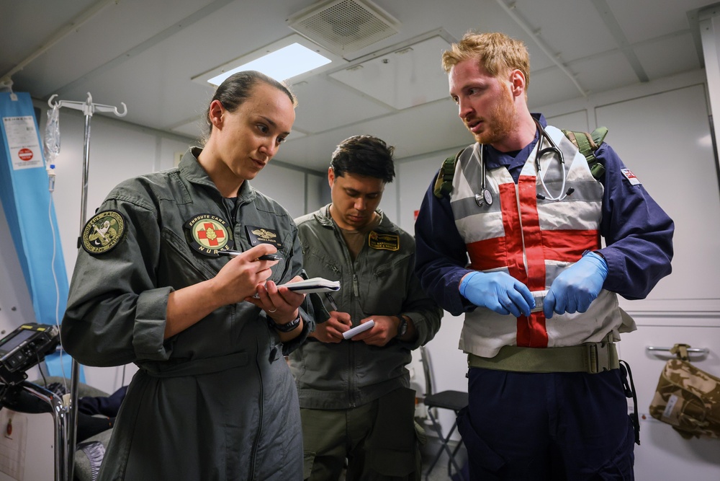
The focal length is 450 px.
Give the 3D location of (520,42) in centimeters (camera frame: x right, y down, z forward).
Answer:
(52, -64, 144)

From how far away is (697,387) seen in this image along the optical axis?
8.29 ft

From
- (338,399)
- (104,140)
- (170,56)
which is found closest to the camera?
(338,399)

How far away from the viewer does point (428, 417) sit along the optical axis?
409cm

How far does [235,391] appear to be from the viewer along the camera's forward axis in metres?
1.02

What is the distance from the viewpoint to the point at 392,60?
2645 mm

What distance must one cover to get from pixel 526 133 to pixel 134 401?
49.8 inches

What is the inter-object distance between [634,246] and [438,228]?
21.0 inches

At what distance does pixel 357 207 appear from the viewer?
1812 mm

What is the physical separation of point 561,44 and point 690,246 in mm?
1493

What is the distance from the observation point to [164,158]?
380 cm

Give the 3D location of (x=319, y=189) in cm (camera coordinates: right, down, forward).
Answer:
(-47, -59, 512)

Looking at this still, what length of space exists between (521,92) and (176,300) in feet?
3.71

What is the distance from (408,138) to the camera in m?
4.01

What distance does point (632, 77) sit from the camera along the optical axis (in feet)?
9.71

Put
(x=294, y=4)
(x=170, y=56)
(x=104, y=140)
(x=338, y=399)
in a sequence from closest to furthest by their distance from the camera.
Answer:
(x=338, y=399), (x=294, y=4), (x=170, y=56), (x=104, y=140)

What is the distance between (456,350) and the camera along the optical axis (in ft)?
13.4

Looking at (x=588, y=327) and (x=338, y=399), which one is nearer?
(x=588, y=327)

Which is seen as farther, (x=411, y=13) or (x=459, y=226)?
(x=411, y=13)

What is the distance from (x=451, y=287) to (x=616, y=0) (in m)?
1.82

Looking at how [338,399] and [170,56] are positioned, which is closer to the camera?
[338,399]

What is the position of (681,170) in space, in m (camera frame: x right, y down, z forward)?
(2.05, -0.45, 2.86)

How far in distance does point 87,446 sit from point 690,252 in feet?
12.1
